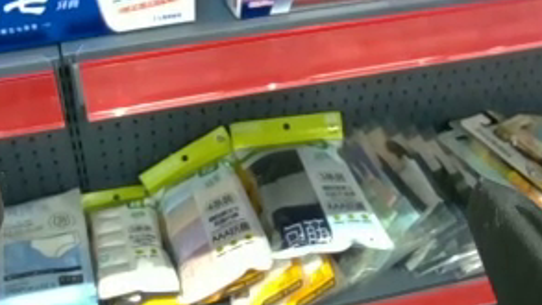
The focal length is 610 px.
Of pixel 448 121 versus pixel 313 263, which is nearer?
pixel 313 263

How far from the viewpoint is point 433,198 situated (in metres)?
0.814

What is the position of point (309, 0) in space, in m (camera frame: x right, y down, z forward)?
(0.024, -0.106, 0.457)

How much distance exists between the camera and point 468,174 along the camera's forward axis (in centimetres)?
87.7

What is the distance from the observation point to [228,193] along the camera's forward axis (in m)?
0.772

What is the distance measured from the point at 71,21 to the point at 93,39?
0.066 feet

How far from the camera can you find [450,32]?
48.7 cm

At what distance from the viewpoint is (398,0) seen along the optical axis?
1.575 ft

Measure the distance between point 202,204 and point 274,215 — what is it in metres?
0.101

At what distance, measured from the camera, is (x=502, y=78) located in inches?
38.76

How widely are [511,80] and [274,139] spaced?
0.393m

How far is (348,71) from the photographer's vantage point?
46.5cm

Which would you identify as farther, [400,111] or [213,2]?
[400,111]

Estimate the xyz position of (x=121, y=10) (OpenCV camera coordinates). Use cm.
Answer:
(-10.3, -9.6, 41.4)

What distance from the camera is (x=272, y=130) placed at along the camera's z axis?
0.844 meters

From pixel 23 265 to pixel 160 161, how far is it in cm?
24.1

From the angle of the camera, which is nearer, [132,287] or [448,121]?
[132,287]
